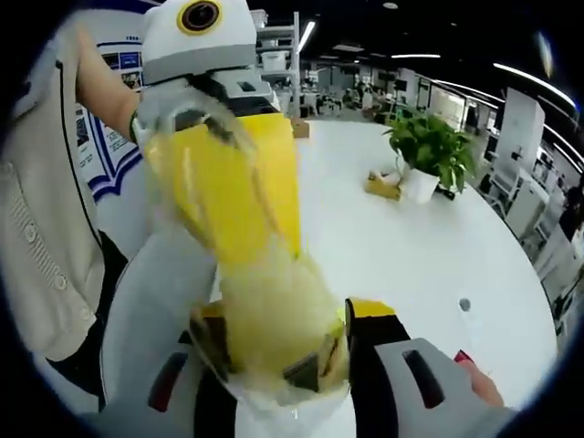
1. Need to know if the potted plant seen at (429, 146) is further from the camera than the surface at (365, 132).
no
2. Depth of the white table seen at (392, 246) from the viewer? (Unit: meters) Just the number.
0.47
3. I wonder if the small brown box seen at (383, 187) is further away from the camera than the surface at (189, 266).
yes
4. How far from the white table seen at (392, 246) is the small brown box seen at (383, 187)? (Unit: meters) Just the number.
0.24
